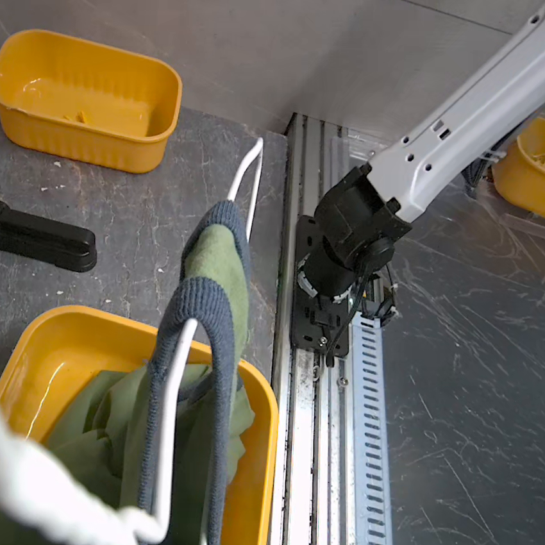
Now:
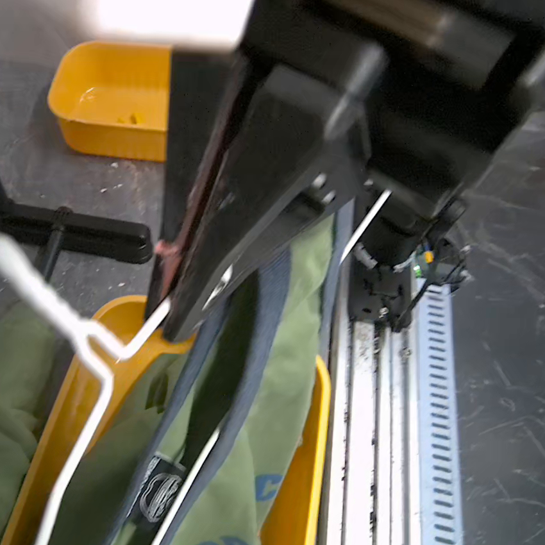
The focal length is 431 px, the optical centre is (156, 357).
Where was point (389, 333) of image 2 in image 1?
[327, 362]
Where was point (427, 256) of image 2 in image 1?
[362, 291]
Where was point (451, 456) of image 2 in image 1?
[382, 486]
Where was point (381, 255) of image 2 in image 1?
[322, 286]
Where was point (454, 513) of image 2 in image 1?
[386, 544]
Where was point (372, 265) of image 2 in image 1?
[313, 294]
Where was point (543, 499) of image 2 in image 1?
[461, 528]
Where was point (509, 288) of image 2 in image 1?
[430, 327]
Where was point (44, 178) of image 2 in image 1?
out of view
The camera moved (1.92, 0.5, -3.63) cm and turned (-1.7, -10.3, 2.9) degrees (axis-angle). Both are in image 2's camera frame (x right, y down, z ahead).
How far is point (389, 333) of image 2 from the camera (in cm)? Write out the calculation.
In image 1: (327, 362)
Lens distortion: small
With the camera's turn undone = (327, 362) rotated by (1.7, 10.3, -2.9) degrees = (424, 337)
Shift in x = 424 - 389 = 35 px
Pixels from centre = 424 - 156 = 268 px
Depth = (focal length × move right - pixels from centre × move ahead) / shift = (431 × 1.92 - 268 × (-3.63)) / 35 = (827.52 - (-972.84)) / 35 = 1800.36 / 35 = 51.4 cm
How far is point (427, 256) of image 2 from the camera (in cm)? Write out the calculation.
In image 1: (362, 291)
Lens distortion: small, but non-square pixels can throw off triangulation
Depth by eye ≈ 54.1 cm
